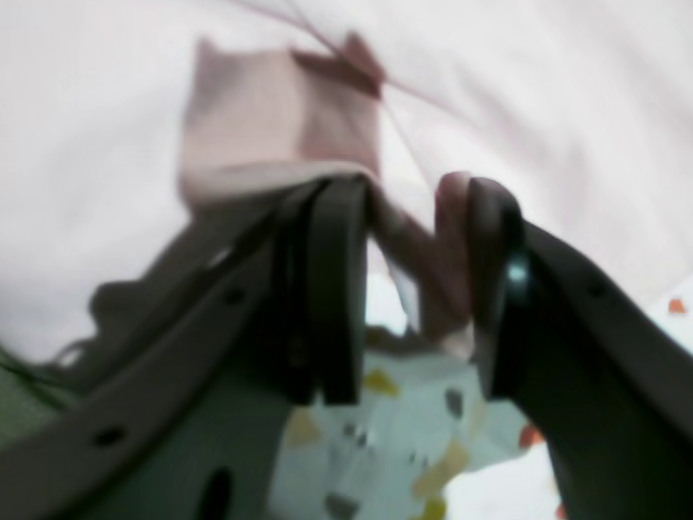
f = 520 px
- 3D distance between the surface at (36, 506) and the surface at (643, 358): 6.7 cm.
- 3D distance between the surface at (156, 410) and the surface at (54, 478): 1.2 cm.
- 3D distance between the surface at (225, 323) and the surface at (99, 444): 2.3 cm.
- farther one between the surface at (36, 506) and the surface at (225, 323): The surface at (225, 323).
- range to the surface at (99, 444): 6.1 cm.
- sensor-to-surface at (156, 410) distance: 6.4 cm.
